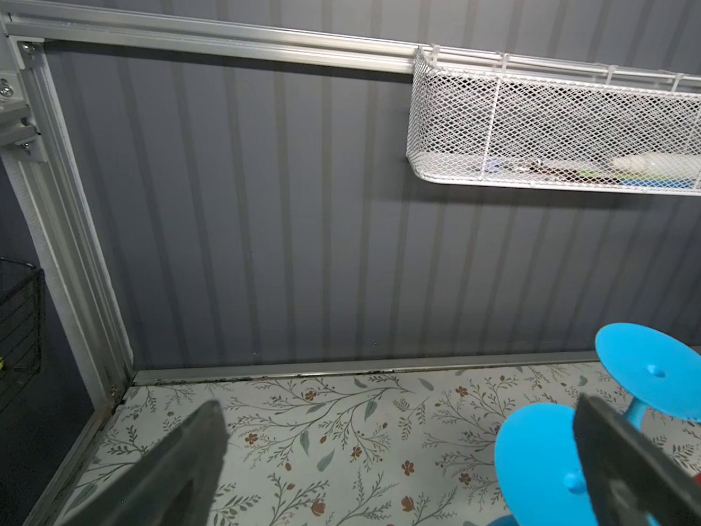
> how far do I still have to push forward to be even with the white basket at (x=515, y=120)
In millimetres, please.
~302 mm
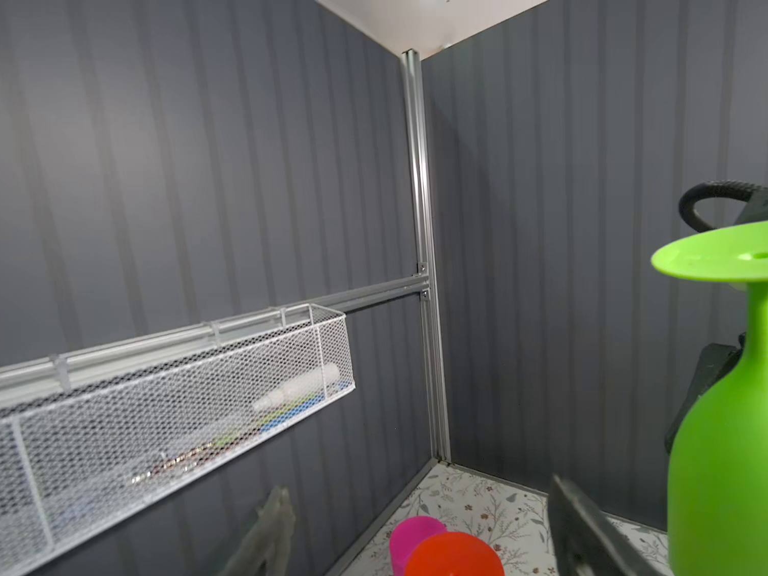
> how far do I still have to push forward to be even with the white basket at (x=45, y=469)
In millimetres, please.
~118 mm
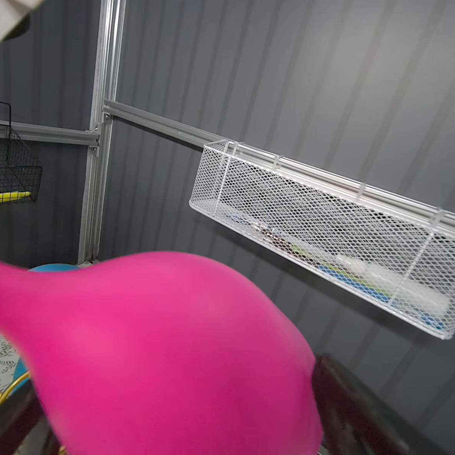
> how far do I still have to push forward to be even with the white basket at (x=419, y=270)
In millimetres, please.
~173 mm
